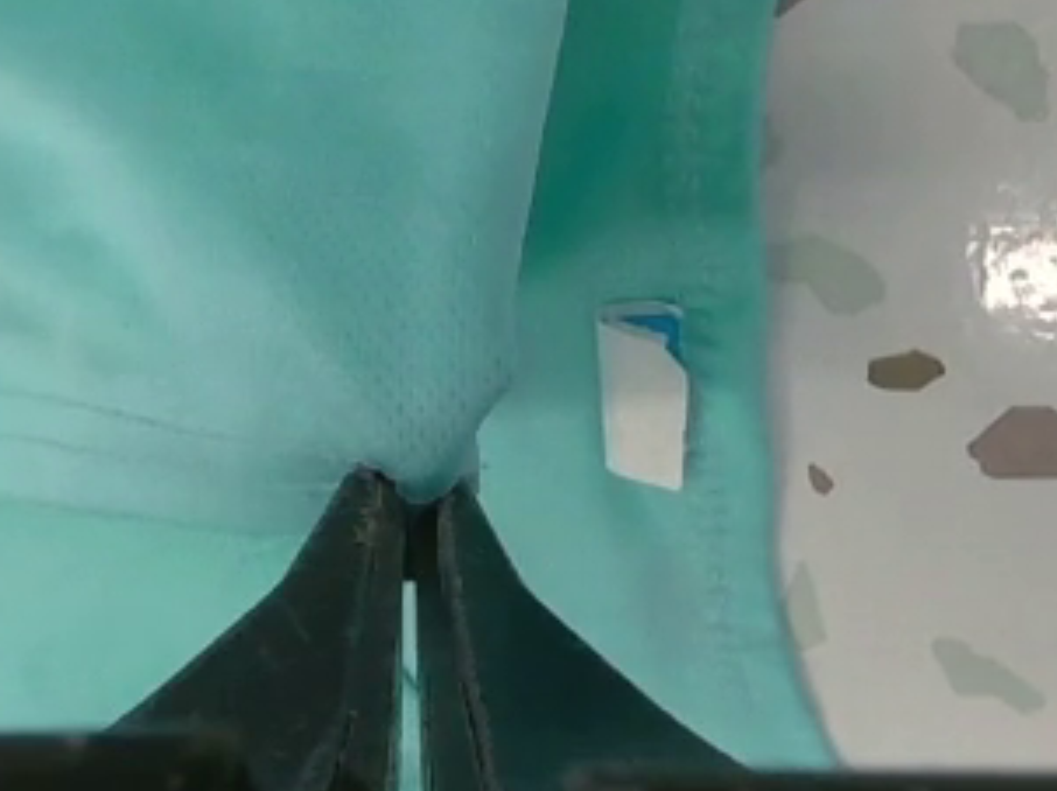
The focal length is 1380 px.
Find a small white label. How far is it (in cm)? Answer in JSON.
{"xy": [642, 334], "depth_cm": 20.6}
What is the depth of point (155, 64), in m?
0.183
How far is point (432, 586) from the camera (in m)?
0.112
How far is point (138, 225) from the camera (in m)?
0.183
